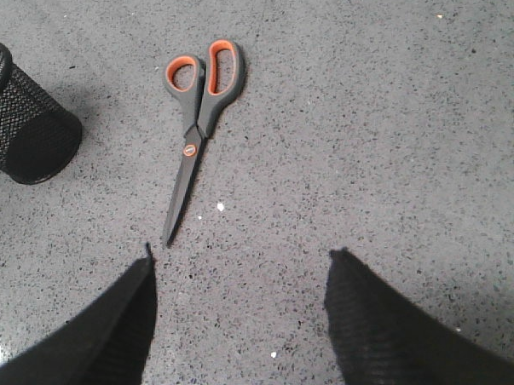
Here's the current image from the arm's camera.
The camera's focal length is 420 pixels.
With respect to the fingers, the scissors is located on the left.
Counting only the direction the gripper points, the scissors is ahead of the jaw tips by 25.9 centimeters.
